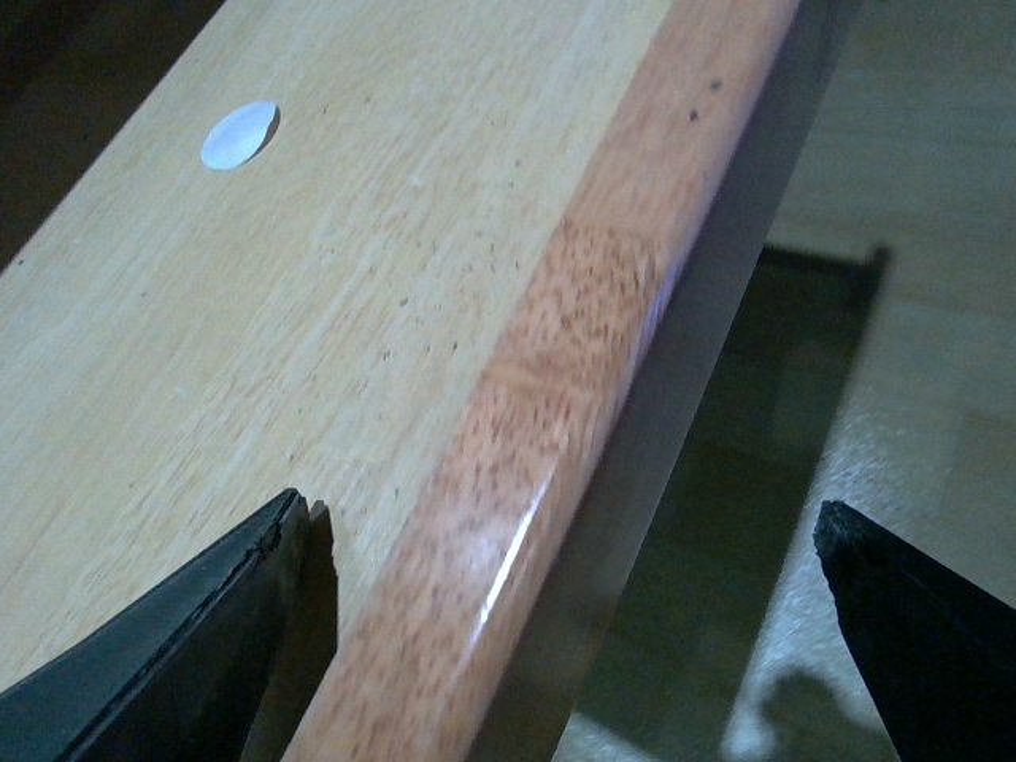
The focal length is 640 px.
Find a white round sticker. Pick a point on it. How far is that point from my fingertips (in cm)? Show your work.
Where the fingertips would meet: at (563, 523), depth ≈ 10.2 cm
White round sticker: at (240, 135), depth ≈ 16.2 cm
Forward = object depth − fingertip depth = 16.2 − 10.2 = 6.0 cm
Right of the fingertips ≈ -7.8 cm
Down from the fingertips ≈ -8.7 cm
Straight-line distance = √(forward² + right² + down²) = √(6.0² + (-7.8)² + (-8.7)²) = 13.1 cm
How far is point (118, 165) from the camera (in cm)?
17.6
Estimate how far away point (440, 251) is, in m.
0.120
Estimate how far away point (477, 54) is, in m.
0.147
